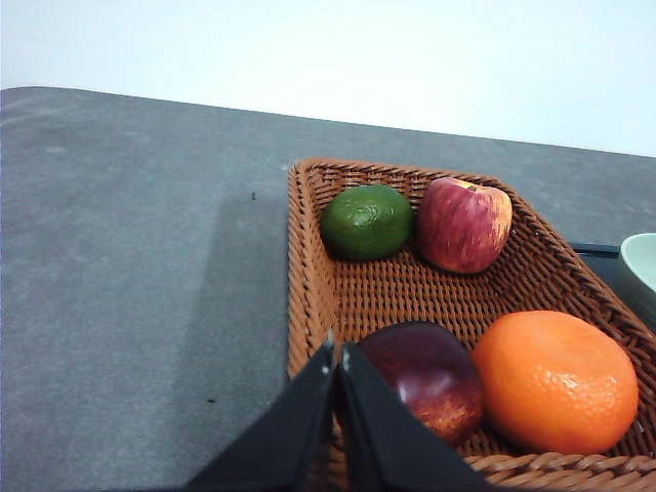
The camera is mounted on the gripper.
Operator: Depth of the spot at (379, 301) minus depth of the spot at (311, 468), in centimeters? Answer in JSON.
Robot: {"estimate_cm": 25.1}
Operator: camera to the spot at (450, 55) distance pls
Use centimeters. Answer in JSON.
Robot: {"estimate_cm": 68.0}
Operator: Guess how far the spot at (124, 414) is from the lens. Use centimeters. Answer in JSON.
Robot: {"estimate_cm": 23.9}
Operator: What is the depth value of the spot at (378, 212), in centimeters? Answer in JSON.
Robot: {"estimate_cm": 34.2}
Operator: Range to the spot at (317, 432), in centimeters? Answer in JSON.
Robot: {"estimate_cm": 8.5}
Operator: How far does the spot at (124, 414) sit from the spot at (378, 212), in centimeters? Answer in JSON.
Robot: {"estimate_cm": 20.5}
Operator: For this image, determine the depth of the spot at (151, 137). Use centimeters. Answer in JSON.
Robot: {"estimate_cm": 55.9}
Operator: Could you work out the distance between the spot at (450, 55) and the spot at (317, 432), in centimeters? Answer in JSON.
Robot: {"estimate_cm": 69.1}
